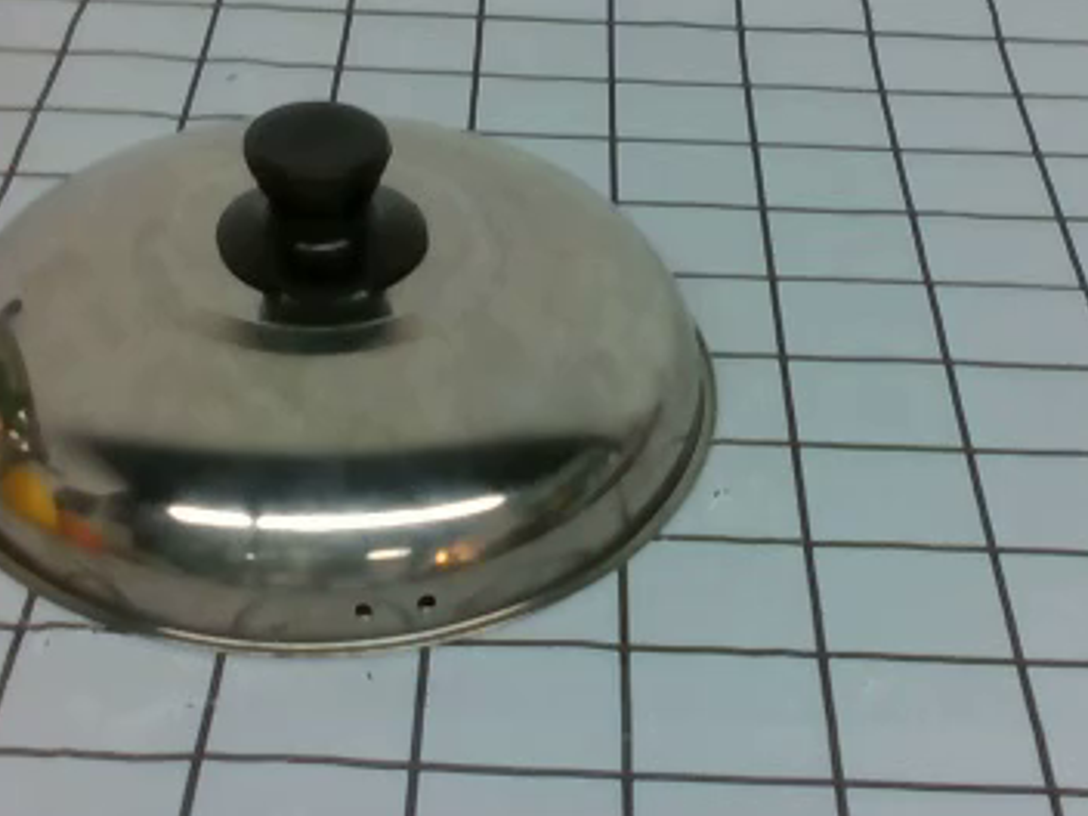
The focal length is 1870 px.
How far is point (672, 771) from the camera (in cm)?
42.8
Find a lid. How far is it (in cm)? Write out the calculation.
Pixel: (313, 406)
Edges: (277, 646), (368, 116)
Apparent size = √((368 - 277)² + (646 - 116)²) = 538 px
Actual size ≈ 13.7 cm
Depth = focal length · actual size / apparent size = 1870 · 13.7 / 538 = 47.6 cm
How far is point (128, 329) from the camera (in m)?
0.473
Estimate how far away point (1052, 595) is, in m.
0.481
